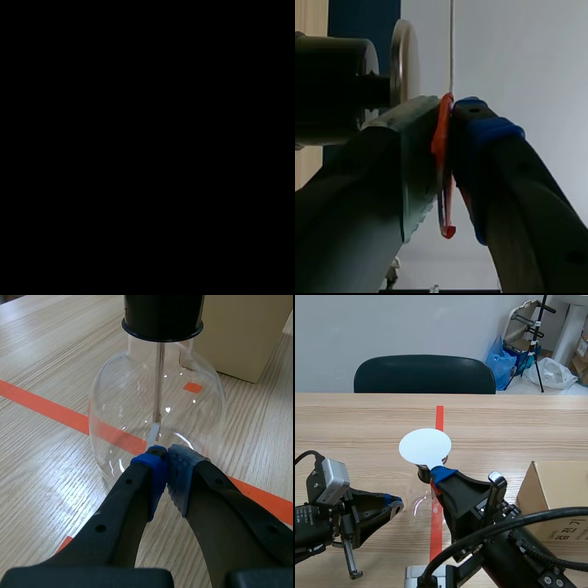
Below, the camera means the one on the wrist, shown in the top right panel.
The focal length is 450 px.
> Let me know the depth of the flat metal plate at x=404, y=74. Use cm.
It's roughly 13.5 centimeters from the lens.
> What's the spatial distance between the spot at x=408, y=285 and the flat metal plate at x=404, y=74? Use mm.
Somewhere around 2552 millimeters.
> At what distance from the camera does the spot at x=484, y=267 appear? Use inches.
Roughly 101.5 inches.
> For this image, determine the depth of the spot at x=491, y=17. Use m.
That's 1.123 meters.
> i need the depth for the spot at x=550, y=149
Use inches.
About 63.0 inches from the camera.
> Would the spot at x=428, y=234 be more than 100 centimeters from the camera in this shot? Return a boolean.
True
